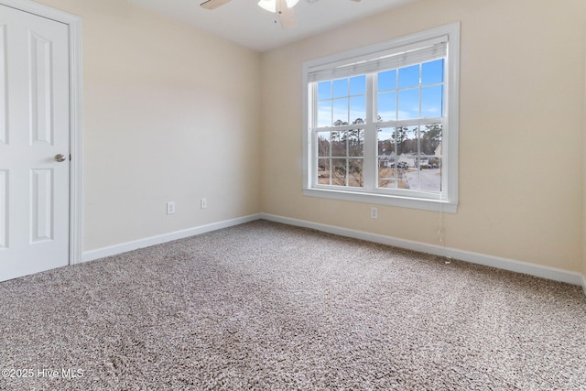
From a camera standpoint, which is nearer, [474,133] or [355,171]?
[474,133]

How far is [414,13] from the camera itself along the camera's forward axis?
2.87 meters

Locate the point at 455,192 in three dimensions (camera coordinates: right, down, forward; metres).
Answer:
(1.48, -0.03, 2.74)

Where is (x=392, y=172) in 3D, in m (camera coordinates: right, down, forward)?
(1.08, -0.25, 3.25)

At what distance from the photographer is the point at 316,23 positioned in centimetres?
330

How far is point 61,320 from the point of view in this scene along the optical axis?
1.70 m

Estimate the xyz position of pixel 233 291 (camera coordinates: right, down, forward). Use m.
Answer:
(-0.42, 0.67, 2.09)

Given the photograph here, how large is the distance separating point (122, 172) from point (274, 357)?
2363 mm

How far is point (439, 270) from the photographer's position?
250 cm

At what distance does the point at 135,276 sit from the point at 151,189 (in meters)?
1.08

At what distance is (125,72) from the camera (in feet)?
9.30

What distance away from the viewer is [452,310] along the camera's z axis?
1.84 metres

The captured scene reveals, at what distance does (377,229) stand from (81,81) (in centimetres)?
313

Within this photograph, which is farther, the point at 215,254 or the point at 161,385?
the point at 215,254

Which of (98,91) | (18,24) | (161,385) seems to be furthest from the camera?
(98,91)

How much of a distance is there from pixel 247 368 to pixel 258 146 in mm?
3373

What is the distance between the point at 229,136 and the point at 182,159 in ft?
2.47

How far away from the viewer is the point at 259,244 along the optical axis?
3.24 m

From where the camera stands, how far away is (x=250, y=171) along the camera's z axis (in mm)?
4254

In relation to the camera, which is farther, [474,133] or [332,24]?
[332,24]

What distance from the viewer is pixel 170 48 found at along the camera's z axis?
3.18m

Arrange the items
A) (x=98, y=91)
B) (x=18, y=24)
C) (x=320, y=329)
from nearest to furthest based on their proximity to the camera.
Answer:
(x=320, y=329) < (x=18, y=24) < (x=98, y=91)

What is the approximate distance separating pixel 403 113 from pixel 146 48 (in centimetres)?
268
